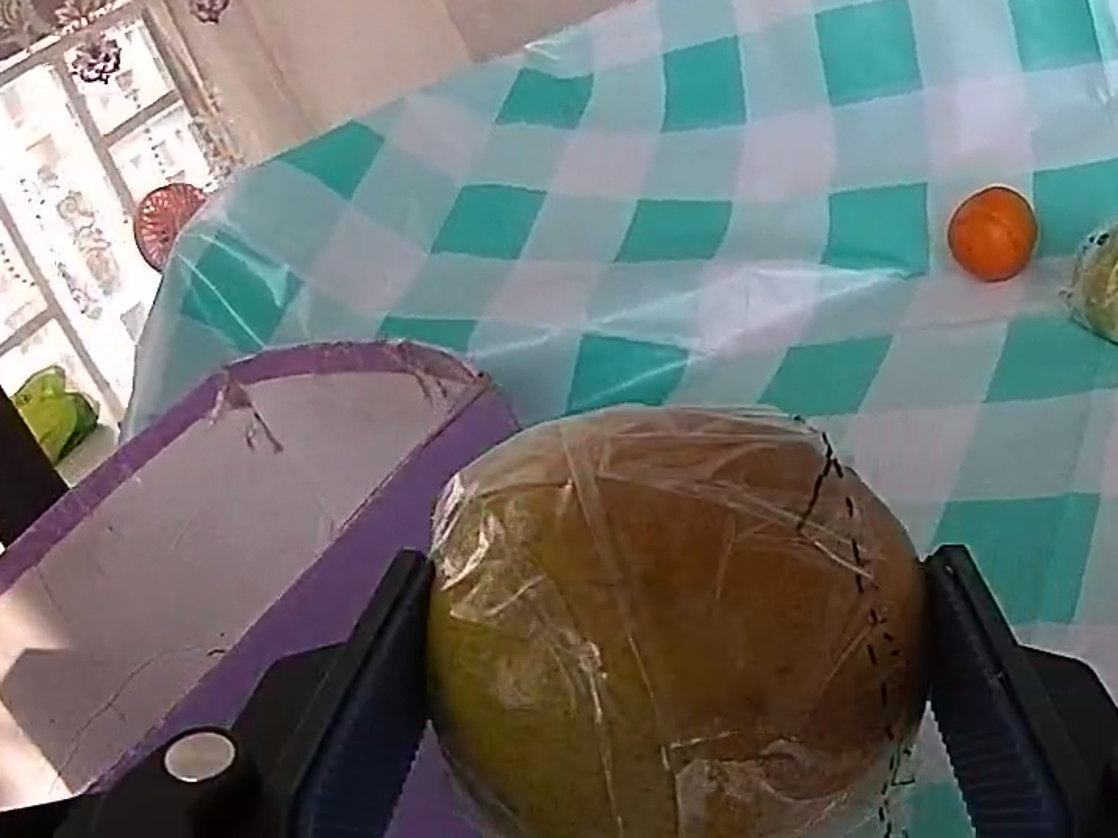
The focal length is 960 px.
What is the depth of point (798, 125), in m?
0.552
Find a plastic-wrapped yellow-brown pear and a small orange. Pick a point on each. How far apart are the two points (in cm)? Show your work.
Plastic-wrapped yellow-brown pear: pixel (673, 637), depth ≈ 9.2 cm
Small orange: pixel (993, 230), depth ≈ 42.6 cm
Gap in the image plane ≈ 16.3 cm
Depth gap = 42.6 - 9.2 = 33.4 cm
Total distance = √(gap in the image plane² + depth gap²) = √(16.3² + 33.4²) = 37.2 cm
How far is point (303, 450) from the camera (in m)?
0.453
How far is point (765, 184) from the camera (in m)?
0.549
